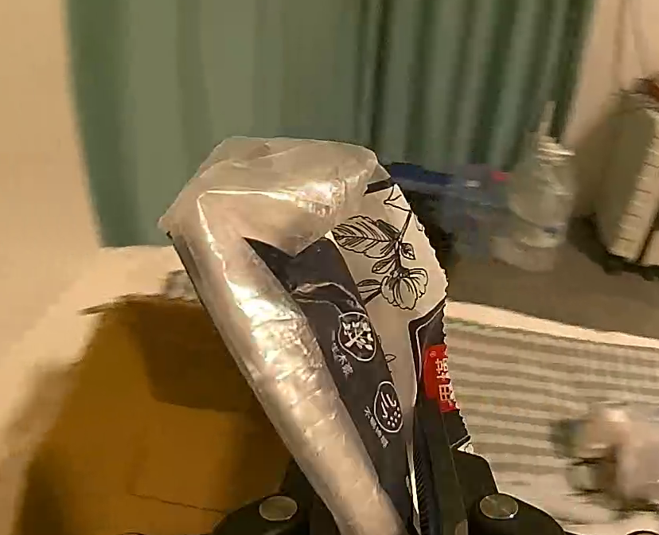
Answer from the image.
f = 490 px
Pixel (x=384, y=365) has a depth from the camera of 3.8 inches.
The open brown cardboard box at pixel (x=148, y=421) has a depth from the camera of 16.0 inches.
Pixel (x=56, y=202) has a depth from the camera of 19.3 inches.
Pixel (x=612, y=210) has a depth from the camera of 62.8 inches.
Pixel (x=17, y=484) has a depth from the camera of 13.7 inches.
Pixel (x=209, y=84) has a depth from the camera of 33.9 inches.
